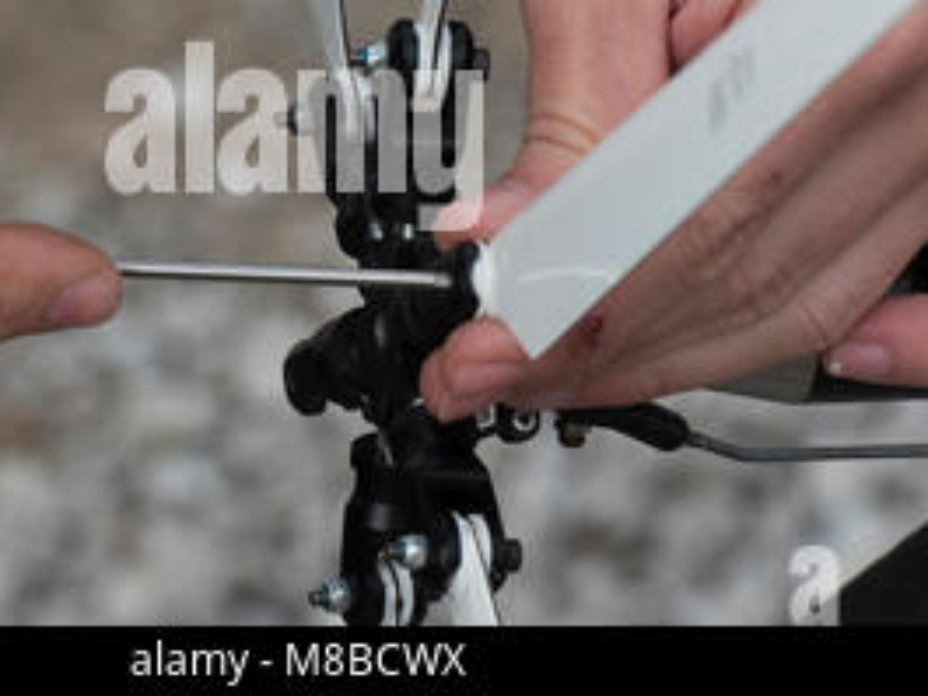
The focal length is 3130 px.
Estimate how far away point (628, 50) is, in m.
0.61
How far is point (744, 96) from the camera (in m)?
0.46
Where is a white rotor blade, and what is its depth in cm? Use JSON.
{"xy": [709, 120], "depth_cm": 46.4}
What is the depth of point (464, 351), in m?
0.58
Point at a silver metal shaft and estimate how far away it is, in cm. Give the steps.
Position in the image: (285, 274)
Edge pixels: (117, 267), (449, 281)
Apparent span = sqrt((449 - 117)^2 + (281 - 267)^2) = 332 px
Actual span: about 6.2 cm
Depth = focal length * actual span / apparent span = 3130 * 6.2 / 332 = 58.5 cm
